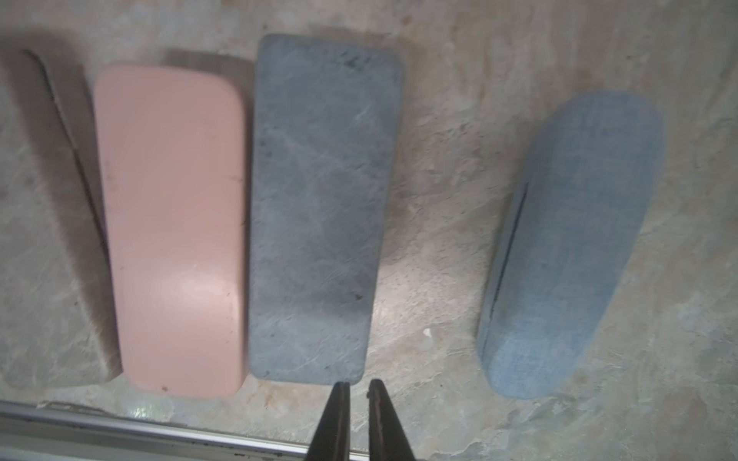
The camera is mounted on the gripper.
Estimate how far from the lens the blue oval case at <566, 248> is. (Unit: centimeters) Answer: 13.0 centimeters
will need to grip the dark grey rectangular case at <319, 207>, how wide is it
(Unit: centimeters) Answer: 6.6 centimeters
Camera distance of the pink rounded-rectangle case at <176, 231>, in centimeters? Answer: 13.0 centimeters
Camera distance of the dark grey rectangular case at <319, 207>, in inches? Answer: 5.0 inches
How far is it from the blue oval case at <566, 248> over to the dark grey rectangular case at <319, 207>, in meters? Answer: 0.126 meters
